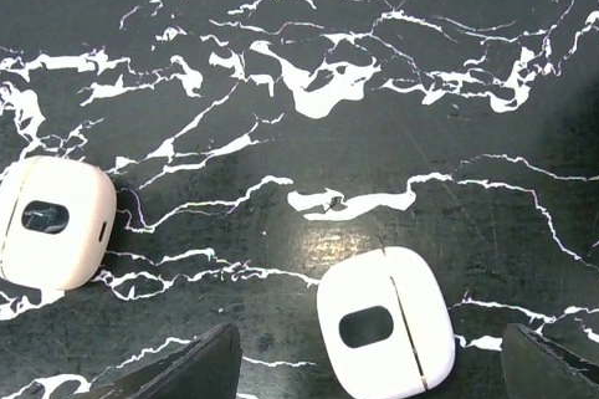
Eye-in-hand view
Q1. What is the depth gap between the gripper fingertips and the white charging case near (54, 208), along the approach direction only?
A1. 2.2 inches

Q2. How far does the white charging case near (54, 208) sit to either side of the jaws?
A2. 4.8 inches to the left

